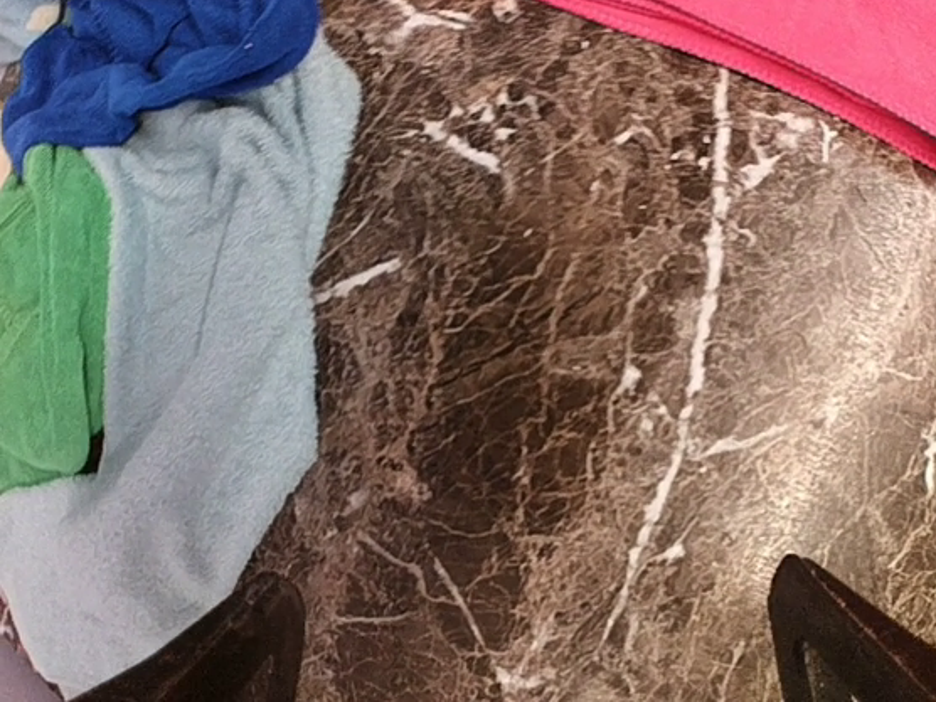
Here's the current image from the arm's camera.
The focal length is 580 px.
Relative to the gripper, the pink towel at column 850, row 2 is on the right.
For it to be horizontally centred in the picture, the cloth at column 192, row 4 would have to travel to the right.
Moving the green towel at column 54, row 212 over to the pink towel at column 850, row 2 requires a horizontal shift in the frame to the right.
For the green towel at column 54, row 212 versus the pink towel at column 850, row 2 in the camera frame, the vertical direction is down.
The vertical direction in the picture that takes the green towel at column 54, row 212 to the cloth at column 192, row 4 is up.
